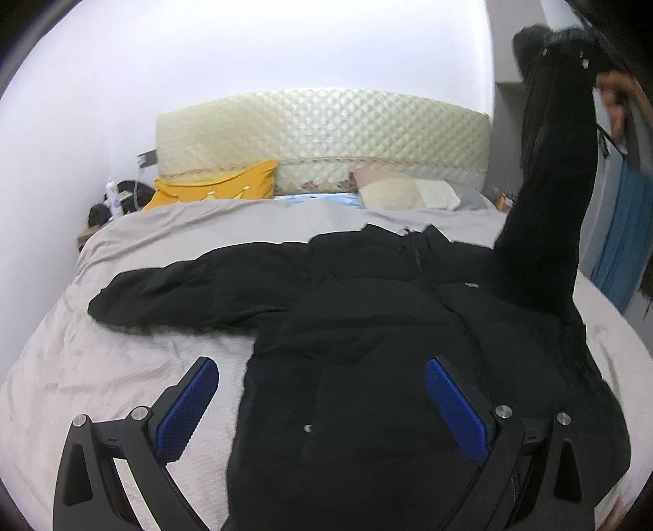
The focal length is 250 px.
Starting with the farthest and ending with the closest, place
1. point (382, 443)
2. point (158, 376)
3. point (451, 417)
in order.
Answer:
point (158, 376) > point (382, 443) > point (451, 417)

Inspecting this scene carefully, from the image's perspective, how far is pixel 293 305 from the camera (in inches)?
13.78

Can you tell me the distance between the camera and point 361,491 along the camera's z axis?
0.499 feet

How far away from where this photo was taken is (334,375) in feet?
0.870

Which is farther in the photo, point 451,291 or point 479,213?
point 479,213

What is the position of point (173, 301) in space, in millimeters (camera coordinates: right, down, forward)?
(-238, 26, 351)

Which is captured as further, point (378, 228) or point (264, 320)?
point (378, 228)

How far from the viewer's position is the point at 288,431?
0.690ft

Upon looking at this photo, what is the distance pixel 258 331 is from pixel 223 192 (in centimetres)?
77.7

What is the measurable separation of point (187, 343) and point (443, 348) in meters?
0.367

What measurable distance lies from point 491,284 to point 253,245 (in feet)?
1.504

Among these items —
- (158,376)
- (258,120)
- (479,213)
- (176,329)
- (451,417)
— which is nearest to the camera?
(451,417)

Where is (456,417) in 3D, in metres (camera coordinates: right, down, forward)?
(0.051, 0.050, 0.076)

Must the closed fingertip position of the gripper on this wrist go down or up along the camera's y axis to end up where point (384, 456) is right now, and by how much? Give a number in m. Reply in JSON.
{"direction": "down", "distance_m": 0.116}

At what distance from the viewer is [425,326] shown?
291 millimetres

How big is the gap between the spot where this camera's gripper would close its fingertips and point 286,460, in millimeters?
138

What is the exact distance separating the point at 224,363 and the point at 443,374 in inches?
11.96

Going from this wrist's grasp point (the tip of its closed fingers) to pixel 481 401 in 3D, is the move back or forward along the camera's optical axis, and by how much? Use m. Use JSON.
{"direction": "back", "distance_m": 0.060}

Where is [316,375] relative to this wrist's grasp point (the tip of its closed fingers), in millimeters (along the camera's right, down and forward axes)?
(-6, 66, 138)

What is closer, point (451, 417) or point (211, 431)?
point (451, 417)

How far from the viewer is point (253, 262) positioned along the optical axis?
1.331 feet

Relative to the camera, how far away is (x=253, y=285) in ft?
1.226

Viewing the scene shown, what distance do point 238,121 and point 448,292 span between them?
42.62 inches

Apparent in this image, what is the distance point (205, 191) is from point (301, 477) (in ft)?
3.419

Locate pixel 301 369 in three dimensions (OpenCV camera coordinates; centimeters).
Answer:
(-2.3, 9.6, 27.3)

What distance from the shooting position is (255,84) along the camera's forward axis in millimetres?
860

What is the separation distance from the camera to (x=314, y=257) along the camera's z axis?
454 mm
